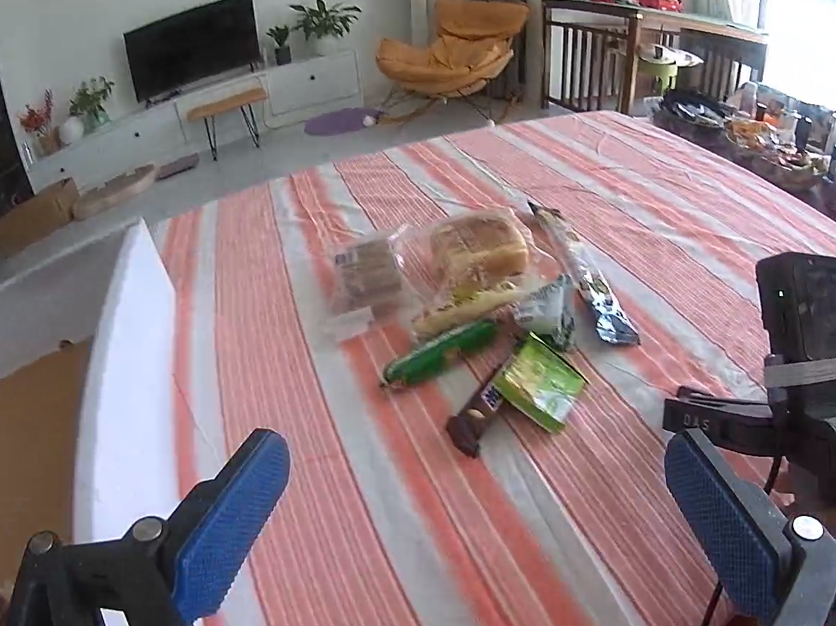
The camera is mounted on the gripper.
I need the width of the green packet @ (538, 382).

5.4 centimeters

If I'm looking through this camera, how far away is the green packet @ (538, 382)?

29.5 centimeters

